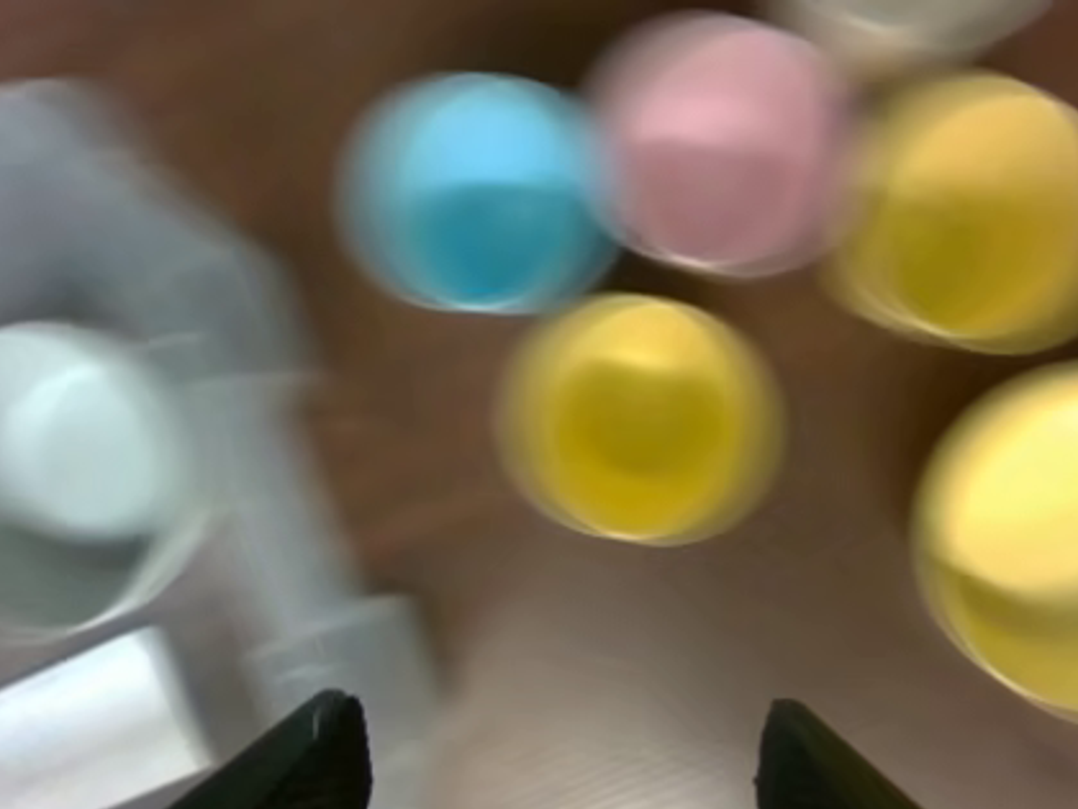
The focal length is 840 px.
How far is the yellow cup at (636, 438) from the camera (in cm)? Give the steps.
Real size: about 7.7 cm
Opposite edges: (617, 538), (664, 301)
Size in pixels = sqrt((664 - 617)^2 + (538 - 301)^2) = 242 px
Distance from the camera = focal length * real size / size in pixels = 840 * 7.7 / 242 = 26.7 cm
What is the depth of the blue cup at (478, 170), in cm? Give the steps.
Real size: about 7.5 cm
Opposite edges: (478, 75), (478, 309)
Size in pixels = 309 - 75 = 234 px
Distance from the camera = focal length * real size / size in pixels = 840 * 7.5 / 234 = 26.9 cm
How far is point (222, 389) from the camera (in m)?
0.370
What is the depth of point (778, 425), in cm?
34.1
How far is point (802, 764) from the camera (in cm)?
9.0
